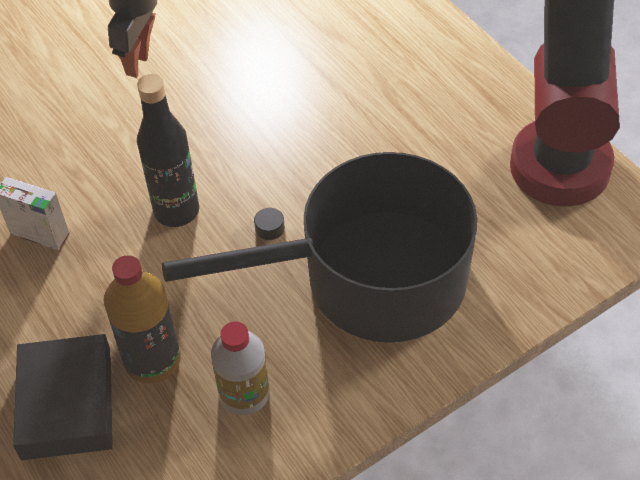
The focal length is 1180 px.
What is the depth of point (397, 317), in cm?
134.8
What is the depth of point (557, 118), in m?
1.388
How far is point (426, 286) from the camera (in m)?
1.307
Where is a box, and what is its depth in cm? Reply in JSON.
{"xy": [33, 213], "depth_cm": 143.7}
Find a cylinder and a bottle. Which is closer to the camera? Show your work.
Cylinder: pixel (269, 223), depth ≈ 147.8 cm
Bottle: pixel (141, 322), depth ≈ 126.7 cm
Comparison: 126.7 < 147.8
Answer: bottle
